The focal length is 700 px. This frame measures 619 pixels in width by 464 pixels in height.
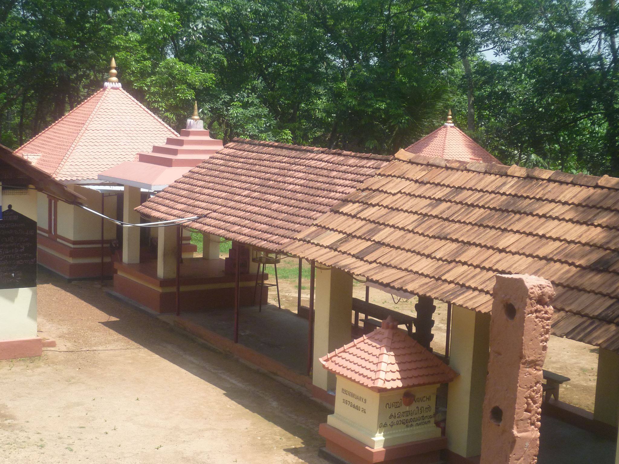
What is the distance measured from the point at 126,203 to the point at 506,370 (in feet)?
36.1

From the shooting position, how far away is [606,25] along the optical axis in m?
19.3

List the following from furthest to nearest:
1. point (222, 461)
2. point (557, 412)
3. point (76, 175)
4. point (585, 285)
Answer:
point (76, 175), point (557, 412), point (222, 461), point (585, 285)

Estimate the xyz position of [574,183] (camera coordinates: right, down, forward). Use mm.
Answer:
(2943, -538, 7715)

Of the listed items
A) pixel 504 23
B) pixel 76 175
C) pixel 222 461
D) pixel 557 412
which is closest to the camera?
pixel 222 461

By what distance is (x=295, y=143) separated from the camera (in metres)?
26.7

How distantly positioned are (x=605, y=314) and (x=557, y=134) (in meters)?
17.5

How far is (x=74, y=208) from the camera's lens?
16.4 meters

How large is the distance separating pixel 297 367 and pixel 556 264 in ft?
16.4

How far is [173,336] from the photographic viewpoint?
1247cm

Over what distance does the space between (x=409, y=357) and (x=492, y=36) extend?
19.7 metres

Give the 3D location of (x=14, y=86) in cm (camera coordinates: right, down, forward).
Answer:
(-1038, -512, 2450)

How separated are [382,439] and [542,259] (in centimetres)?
244

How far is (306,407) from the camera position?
945cm

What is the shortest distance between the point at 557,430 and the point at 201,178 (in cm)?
752

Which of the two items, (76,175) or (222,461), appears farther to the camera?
(76,175)

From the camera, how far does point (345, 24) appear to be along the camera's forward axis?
2647 centimetres

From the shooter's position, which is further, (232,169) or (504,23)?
(504,23)

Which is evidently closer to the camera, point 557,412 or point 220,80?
point 557,412

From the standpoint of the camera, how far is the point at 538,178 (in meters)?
8.05

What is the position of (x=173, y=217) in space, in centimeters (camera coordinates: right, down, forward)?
(-229, -24, 1172)

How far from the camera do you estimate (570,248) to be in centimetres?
681

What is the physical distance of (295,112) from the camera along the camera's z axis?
2711 cm
